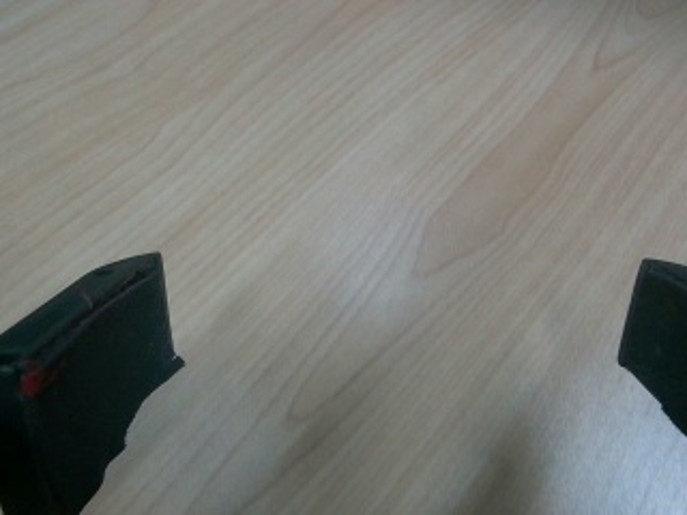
What's the camera's distance to the spot at (561, 389) (m)? No need to be exact.
0.13 metres
How far is the spot at (398, 385) to the spot at (235, 327) (m)? No need to be exact.
0.05 metres
Can you measure the spot at (447, 312) to the spot at (561, 389) (m)? No need to be exact.
0.04 metres
Which one is closer up, the spot at (683, 453) or the spot at (71, 408)?
the spot at (71, 408)
What's the range from the camera to the spot at (398, 385) (m)? No need to be exact.
0.13 metres
How far apart are the spot at (239, 307) and the spot at (683, 453) in real space, point to point (m)? No need to be exact.
0.13 metres
I'd like the distance from the camera to the spot at (239, 307). Give it in m. No need to be exact.
0.15 metres
Camera-to-spot at (447, 312) range (m)? No need to be exact.
0.14 metres
